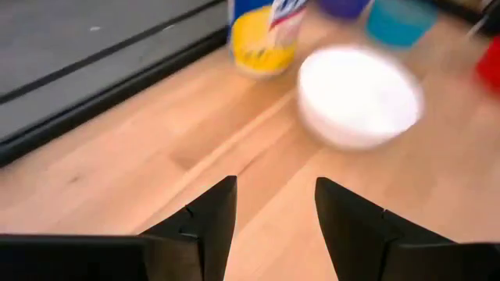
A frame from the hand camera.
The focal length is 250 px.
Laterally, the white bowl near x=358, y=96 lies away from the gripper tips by fourteen centimetres to the right.
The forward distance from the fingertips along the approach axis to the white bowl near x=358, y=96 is twenty-six centimetres.
